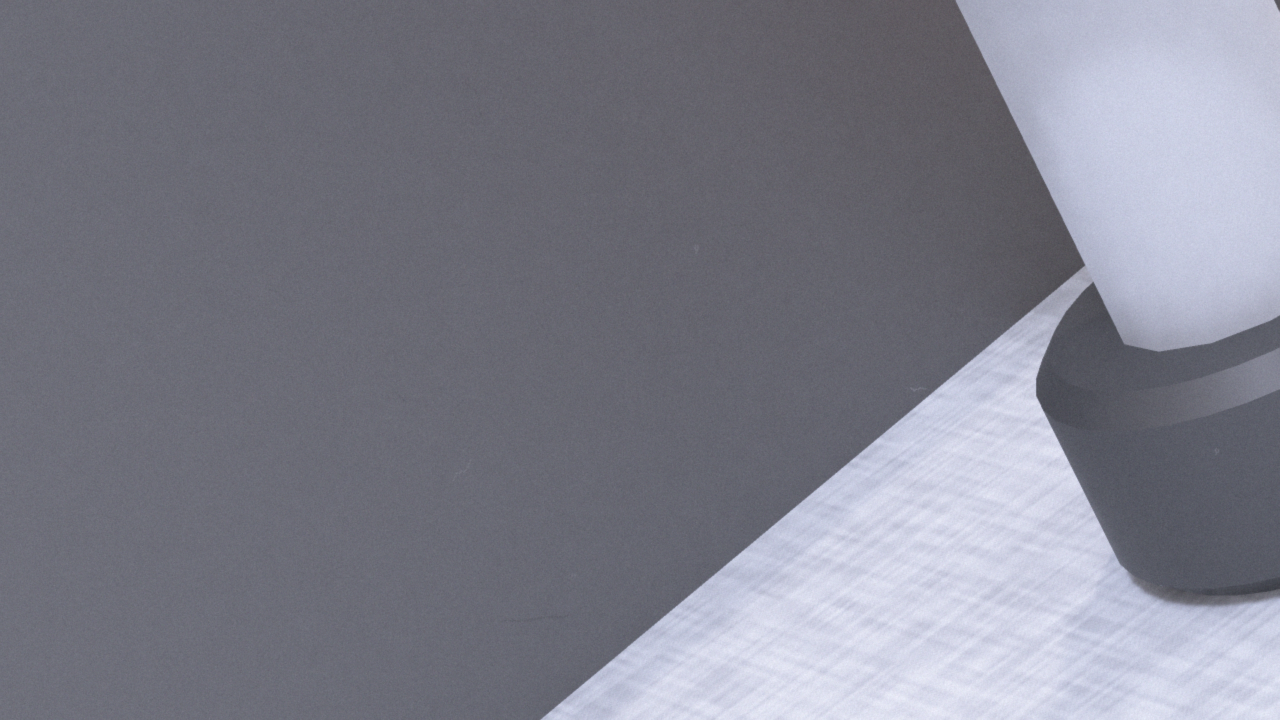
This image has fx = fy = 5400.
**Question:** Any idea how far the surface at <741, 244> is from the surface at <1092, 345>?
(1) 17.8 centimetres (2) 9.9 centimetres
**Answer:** 2

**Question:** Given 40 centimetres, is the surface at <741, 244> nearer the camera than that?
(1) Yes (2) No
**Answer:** 2

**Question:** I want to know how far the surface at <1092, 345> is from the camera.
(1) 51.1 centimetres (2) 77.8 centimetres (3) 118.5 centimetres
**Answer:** 2

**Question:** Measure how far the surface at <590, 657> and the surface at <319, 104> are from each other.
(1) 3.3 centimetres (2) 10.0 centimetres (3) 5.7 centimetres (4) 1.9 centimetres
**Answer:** 2

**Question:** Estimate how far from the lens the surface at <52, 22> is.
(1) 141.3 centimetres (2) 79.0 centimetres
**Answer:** 2

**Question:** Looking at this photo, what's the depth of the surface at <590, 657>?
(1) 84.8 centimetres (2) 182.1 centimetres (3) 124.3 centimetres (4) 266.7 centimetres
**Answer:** 1

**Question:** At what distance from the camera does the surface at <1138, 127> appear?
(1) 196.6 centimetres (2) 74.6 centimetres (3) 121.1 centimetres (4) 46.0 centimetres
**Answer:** 2

